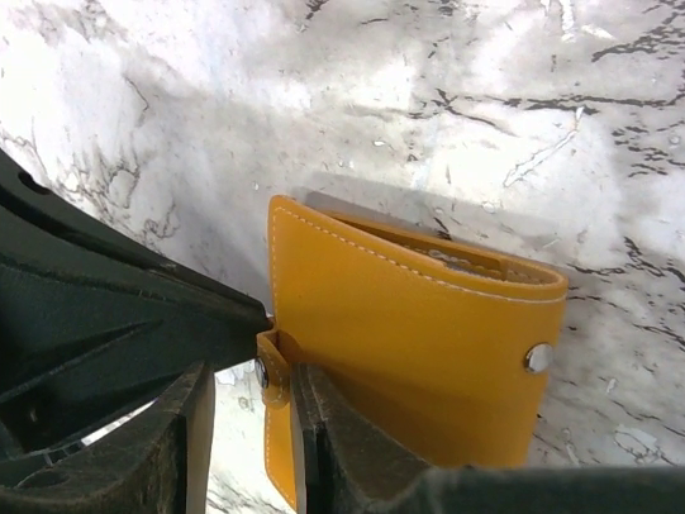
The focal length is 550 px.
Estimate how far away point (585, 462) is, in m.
0.122
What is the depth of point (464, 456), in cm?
12.1
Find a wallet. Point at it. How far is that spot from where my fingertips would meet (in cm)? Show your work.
Where the fingertips would meet: pixel (253, 373), depth ≈ 14.9 cm
Wallet: pixel (422, 314), depth ≈ 11.5 cm
Forward = object depth - fingertip depth = 11.5 - 14.9 = -3.4 cm
Right of the fingertips ≈ 3.7 cm
Down from the fingertips ≈ -1.6 cm
Straight-line distance = √(forward² + right² + down²) = √((-3.4)² + 3.7² + (-1.6)²) = 5.3 cm
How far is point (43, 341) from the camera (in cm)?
14.7
